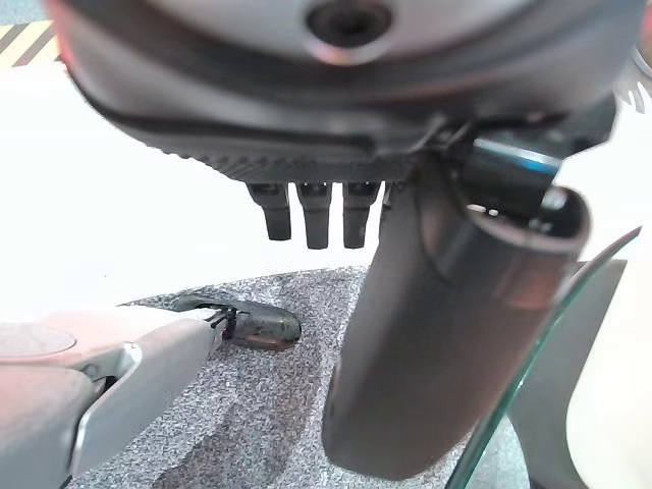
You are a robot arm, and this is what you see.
Compare the depth of the point at (423,151) and the point at (600,329). Which is farther? point at (600,329)
The point at (280,385) or the point at (58,426), which one's closer? point at (58,426)
What's the depth to the point at (404,193)? [m] Just the number. 0.064
Please report the distance between the lens and the point at (210,403). [m] Just the number. 0.472
Measure the point at (280,385) to the point at (600,329), straight line. [m] Just the number. 0.430
camera to the point at (176,472) distance pls
[m] Just the number. 0.450
What distance is there between the point at (210,403) and the point at (423,151)? [m] Just the number. 0.520
Please estimate how far the point at (176,472) lies from the point at (404,193). [m] Just the number. 0.558
